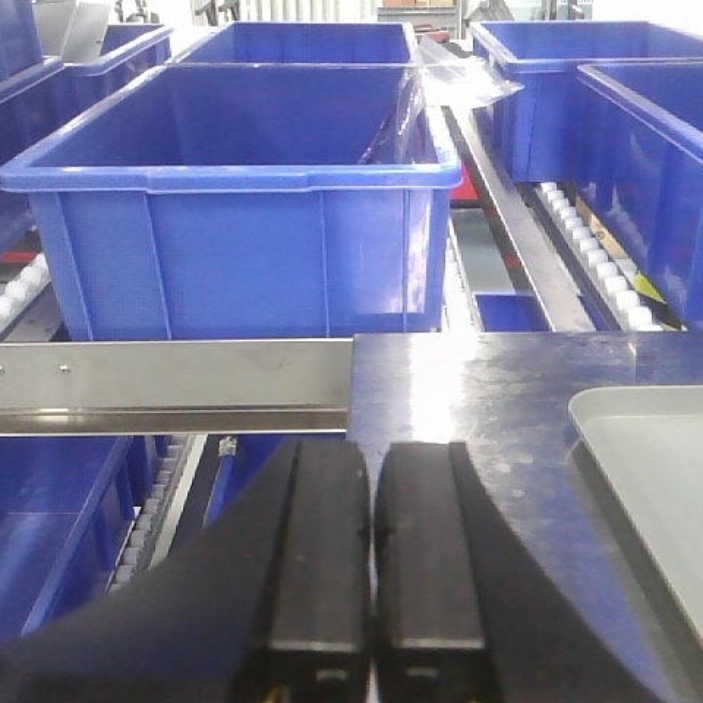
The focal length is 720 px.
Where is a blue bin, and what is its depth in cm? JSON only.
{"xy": [210, 205], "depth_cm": 55.9}
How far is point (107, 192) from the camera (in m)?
0.55
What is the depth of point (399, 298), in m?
0.60
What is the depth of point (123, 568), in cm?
109.2
